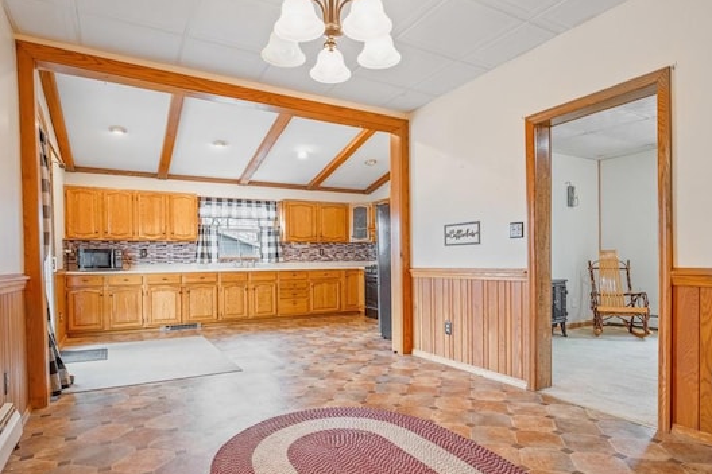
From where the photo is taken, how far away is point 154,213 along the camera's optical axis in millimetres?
6552

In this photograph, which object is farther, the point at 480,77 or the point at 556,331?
the point at 556,331

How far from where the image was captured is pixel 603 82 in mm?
2703

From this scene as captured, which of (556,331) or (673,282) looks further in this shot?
(556,331)

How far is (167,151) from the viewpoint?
18.7ft

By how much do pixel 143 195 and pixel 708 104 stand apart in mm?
6669

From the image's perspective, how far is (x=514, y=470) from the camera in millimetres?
1940

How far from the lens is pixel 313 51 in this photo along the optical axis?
3.19 metres

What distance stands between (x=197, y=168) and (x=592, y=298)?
602 centimetres

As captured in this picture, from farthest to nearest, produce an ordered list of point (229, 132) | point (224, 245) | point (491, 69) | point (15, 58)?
point (224, 245), point (229, 132), point (491, 69), point (15, 58)

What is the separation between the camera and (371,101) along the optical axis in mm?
4196

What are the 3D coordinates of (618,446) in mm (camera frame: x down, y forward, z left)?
(1115, 2178, -1395)

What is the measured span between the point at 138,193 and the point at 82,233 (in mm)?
929

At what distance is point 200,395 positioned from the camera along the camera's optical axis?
10.4ft

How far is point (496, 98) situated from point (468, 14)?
3.09 ft

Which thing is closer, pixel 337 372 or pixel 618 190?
pixel 337 372

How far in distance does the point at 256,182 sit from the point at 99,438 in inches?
212

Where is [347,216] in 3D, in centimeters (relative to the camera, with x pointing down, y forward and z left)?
(-40, 799, 16)

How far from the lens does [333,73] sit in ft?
7.31

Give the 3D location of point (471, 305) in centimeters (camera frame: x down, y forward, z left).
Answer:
(61, 371, -103)

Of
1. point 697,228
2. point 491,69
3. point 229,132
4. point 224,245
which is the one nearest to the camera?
point 697,228

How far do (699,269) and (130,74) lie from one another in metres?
3.99

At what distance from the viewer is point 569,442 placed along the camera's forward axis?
88.1 inches
